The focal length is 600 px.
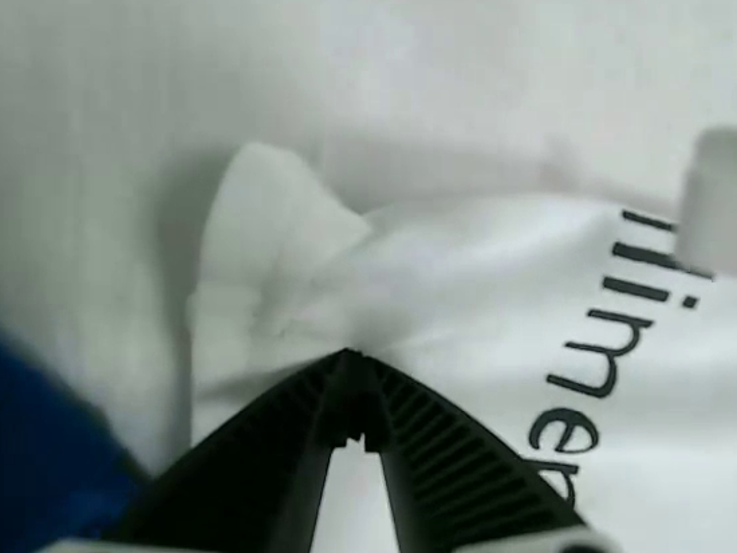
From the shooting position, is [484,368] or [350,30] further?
[484,368]

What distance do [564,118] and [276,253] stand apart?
7.1 cm

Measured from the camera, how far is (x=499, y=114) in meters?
0.13

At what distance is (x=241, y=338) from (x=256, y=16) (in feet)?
0.23

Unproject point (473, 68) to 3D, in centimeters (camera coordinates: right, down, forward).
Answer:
(2.2, -4.4, 12.9)

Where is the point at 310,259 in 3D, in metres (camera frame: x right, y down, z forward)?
(-0.013, -0.004, 0.138)

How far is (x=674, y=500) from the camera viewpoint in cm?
16.1

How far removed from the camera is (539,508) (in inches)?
3.78

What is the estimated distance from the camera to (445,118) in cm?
13.1

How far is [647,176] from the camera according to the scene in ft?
0.46

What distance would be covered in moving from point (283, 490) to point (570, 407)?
3.43 inches

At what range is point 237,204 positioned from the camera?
0.416 ft

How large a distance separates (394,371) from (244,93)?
0.07 metres

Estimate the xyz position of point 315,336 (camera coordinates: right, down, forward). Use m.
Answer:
(-0.013, 0.014, 0.144)

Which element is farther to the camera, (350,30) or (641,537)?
(641,537)

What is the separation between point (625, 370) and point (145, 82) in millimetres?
132

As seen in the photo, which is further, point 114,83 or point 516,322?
point 516,322

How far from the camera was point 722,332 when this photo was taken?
156mm

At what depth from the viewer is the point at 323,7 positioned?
0.403ft

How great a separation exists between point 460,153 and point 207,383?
3.06 inches

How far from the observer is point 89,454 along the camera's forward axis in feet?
0.42
